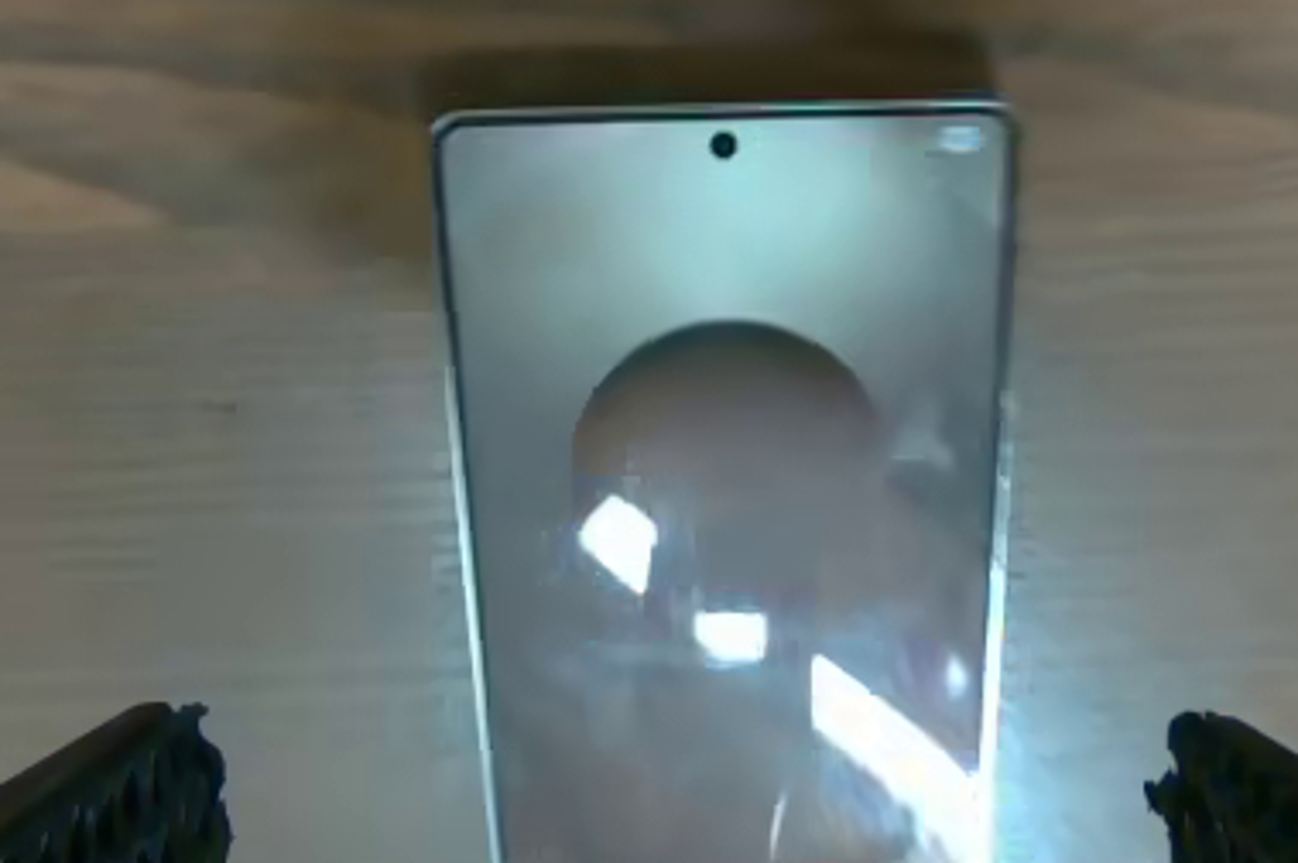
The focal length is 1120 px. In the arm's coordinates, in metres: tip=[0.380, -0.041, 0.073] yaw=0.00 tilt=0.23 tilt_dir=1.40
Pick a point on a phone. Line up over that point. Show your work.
Phone: at (724, 265)
Where the gripper would land: (690, 519)
Error right in the picture ≈ 0.004 m
Error up in the picture ≈ 0.036 m
Picture right, in the arm's axes = (cos(yaw), sin(yaw)) = (cos(0.00), sin(0.00)) = (1.000, 0.000)
Picture up, in the arm's axes = (-sin(yaw), cos(yaw)) = (0.000, 1.000)
Move = error right * picture right + error up * picture up = 0.004 * (1.000, 0.000) + 0.036 * (0.000, 1.000) = (0.004, 0.036) m
New position = tip + move = (0.380, -0.041) + (0.004, 0.036) = (0.384, -0.005) m
Length of the move = sqrt(0.004^2 + 0.036^2) = 0.036 m
Lined up to begin with (within 0.02 m)? 0.036 >= 0.02, so no
